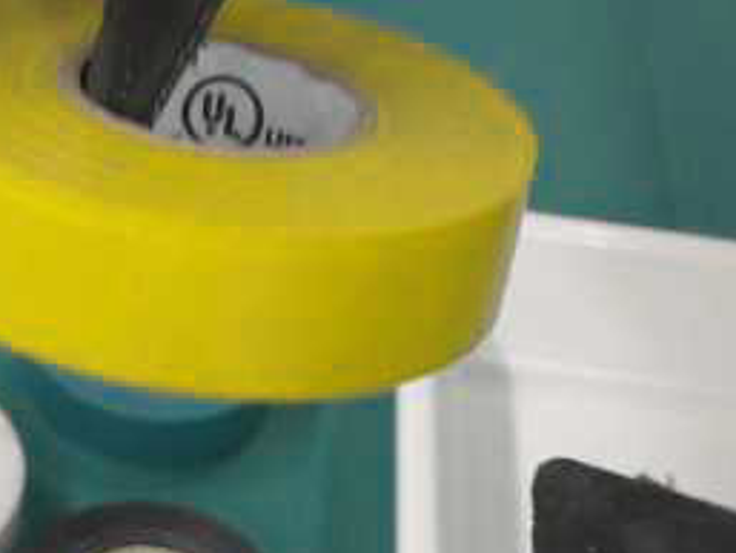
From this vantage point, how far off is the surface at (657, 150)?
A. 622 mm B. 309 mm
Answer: A
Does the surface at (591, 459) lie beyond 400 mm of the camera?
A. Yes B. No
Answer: A
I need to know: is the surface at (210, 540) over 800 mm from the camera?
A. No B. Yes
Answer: A
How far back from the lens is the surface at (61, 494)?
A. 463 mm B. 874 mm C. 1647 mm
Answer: A
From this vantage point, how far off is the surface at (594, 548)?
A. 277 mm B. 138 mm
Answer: B
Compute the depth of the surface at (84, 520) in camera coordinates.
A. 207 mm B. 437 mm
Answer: B
